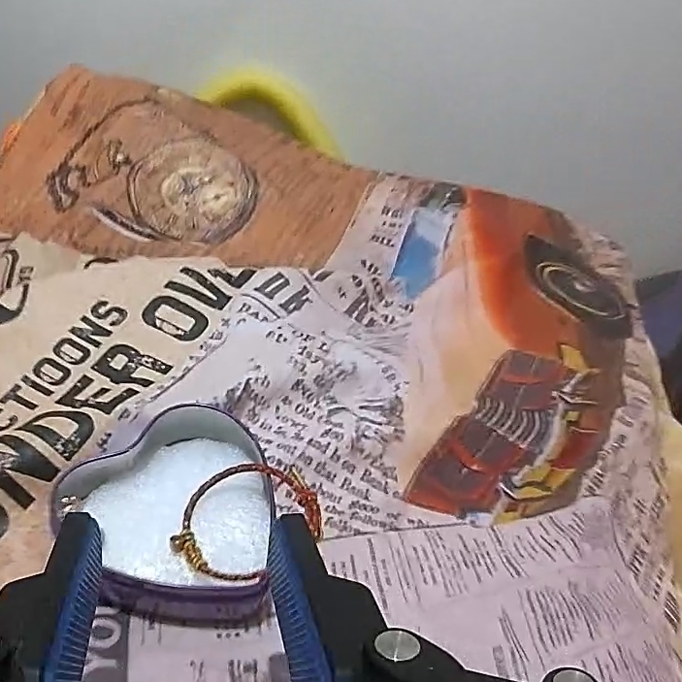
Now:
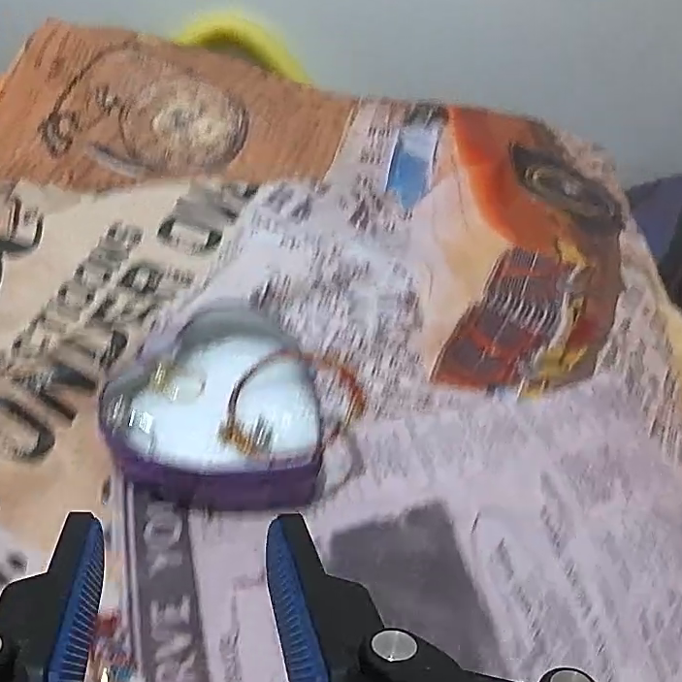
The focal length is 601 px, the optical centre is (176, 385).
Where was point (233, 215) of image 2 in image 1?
[222, 301]
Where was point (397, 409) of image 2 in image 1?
[362, 528]
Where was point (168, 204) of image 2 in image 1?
[157, 283]
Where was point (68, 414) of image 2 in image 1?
[24, 500]
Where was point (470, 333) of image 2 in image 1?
[453, 446]
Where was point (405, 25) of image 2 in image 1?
[435, 98]
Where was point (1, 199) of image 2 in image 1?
[0, 249]
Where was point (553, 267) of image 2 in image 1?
[553, 373]
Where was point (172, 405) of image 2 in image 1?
[128, 504]
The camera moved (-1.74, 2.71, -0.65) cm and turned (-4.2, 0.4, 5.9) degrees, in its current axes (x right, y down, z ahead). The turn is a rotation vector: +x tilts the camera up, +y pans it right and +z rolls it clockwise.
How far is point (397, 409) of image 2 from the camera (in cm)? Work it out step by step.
In image 1: (362, 528)
Lens distortion: too large to triangulate
Depth ≈ 28.9 cm
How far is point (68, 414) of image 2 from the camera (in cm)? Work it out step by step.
In image 1: (24, 500)
Lens distortion: small
Corrected for the turn = (24, 500) rotated by (4.2, -0.4, -5.9) degrees = (32, 470)
Shift in y = 470 − 414 = 56 px
Pixels from centre = 470 − 385 = 85 px
Depth = (focal length × move down − pixels from centre × move ahead) ÷ shift = (601 × 2.71 − 85 × (-0.65)) ÷ 56 = (1628.71 − (-55.25)) ÷ 56 = 1683.96 ÷ 56 = 30.1 cm
